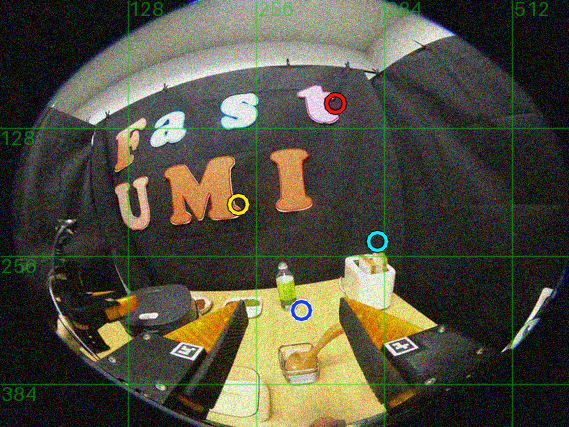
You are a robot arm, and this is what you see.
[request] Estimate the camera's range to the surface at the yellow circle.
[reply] Around 81.9 centimetres.
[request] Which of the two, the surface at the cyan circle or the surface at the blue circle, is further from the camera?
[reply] Probably the surface at the cyan circle.
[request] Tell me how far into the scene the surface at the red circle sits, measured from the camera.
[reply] Somewhere near 80.4 centimetres.
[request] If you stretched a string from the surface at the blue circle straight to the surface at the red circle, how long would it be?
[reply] About 107.8 centimetres apart.
